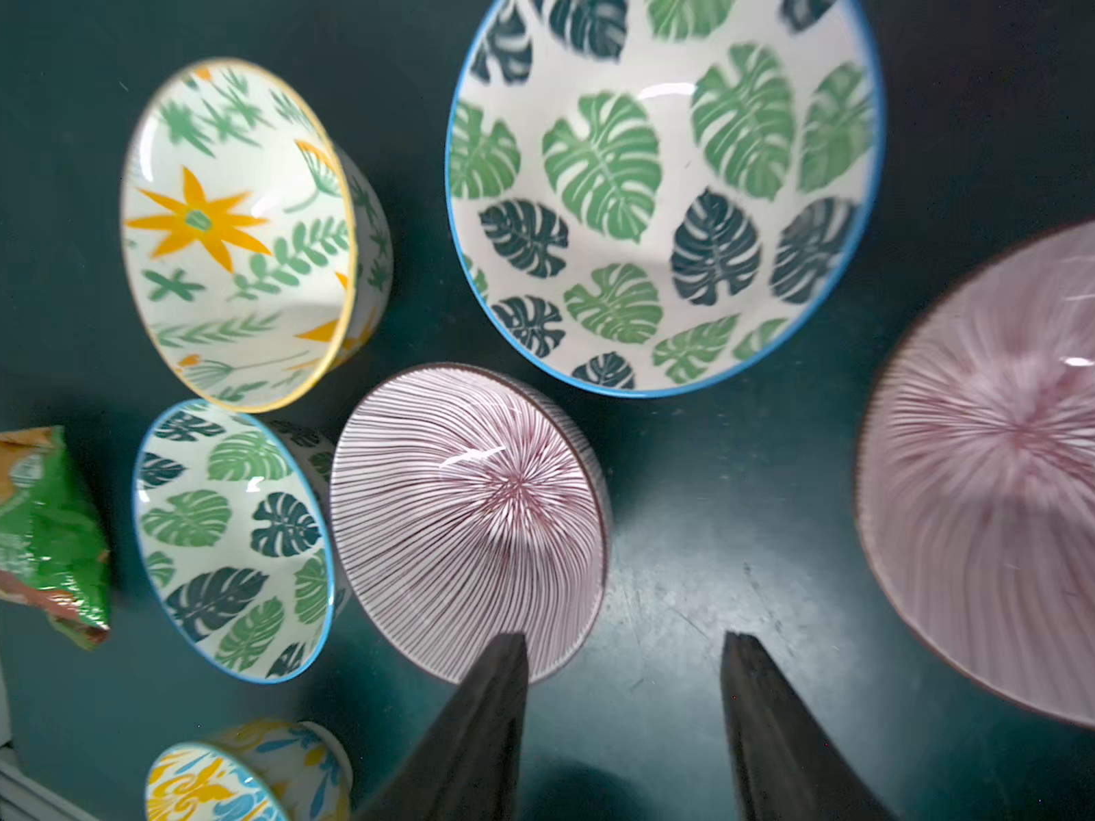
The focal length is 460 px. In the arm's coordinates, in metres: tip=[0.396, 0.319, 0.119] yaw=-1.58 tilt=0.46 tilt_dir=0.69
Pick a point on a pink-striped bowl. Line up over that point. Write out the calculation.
Pink-striped bowl: pixel (1057, 471)
Going straight down, the gripper lands at: (684, 502)
Error right in the image ≈ 0.121 m
Error up in the image ≈ 0.025 m
Image right, in the arm's axes = (cos(yaw), sin(yaw)) = (cos(-1.58), sin(-1.58)) = (-0.009, -1.000)
Image up, in the arm's axes = (-sin(yaw), cos(yaw)) = (1.000, -0.009)
Move = error right * image right + error up * image up = 0.121 * (-0.009, -1.000) + 0.025 * (1.000, -0.009) = (0.024, -0.121) m
Target = tip + move = (0.396, 0.319) + (0.024, -0.121) = (0.420, 0.198) m
Length of the move = sqrt(0.024^2 + (-0.121)^2) = 0.123 m
Lined up before the move (within 0.02 m)? 0.123 >= 0.02, so no
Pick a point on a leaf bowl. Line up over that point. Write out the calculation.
Leaf bowl: pixel (664, 152)
Going straight down, the gripper lands at: (684, 502)
Error right in the image ≈ -0.008 m
Error up in the image ≈ 0.128 m
Image right, in the arm's axes = (cos(yaw), sin(yaw)) = (cos(-1.58), sin(-1.58)) = (-0.009, -1.000)
Image up, in the arm's axes = (-sin(yaw), cos(yaw)) = (1.000, -0.009)
Move = error right * image right + error up * image up = -0.008 * (-0.009, -1.000) + 0.128 * (1.000, -0.009) = (0.128, 0.007) m
Target = tip + move = (0.396, 0.319) + (0.128, 0.007) = (0.524, 0.326) m
Length of the move = sqrt(0.128^2 + 0.007^2) = 0.128 m
Lined up before the move (within 0.02 m)? 0.128 >= 0.02, so no
